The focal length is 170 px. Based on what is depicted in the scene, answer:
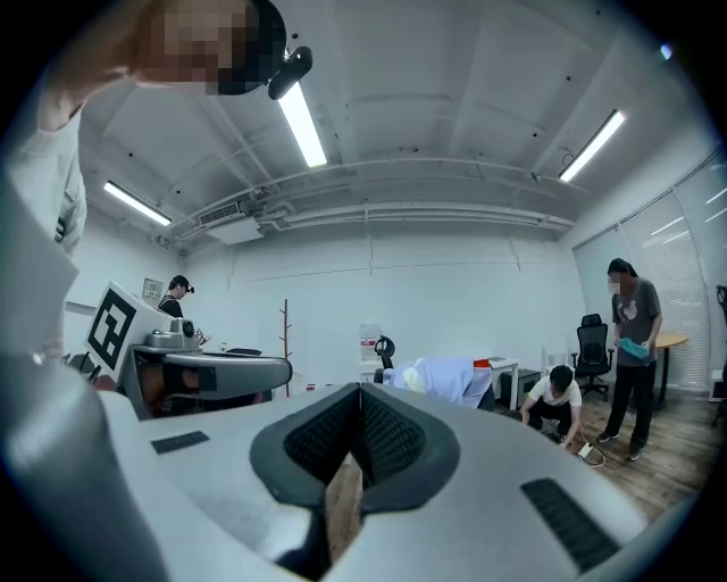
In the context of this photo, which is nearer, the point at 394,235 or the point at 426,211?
the point at 426,211

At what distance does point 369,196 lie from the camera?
2.489 meters

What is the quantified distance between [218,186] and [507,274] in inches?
183.78

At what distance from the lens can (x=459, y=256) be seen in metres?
2.325

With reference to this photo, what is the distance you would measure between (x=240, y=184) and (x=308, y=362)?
9.343ft

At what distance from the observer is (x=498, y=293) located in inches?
84.76

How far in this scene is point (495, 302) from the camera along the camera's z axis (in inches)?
83.95

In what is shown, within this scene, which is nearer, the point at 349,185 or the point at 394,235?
the point at 349,185

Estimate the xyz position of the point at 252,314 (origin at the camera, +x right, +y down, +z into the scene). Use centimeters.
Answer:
(-174.9, 30.8, 241.1)

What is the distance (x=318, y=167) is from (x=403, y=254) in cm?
156.4

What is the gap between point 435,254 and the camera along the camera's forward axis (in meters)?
2.360

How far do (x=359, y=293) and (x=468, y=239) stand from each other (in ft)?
6.212

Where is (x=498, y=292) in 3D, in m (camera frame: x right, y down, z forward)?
(1.968, -0.029, 2.156)

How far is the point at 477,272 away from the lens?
7.383 ft

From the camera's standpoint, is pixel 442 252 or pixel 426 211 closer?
pixel 426 211

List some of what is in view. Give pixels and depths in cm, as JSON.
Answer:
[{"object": "shirt", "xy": [444, 380], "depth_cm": 24.9}]

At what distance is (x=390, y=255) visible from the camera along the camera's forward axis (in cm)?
241.1

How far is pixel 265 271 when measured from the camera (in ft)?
8.346
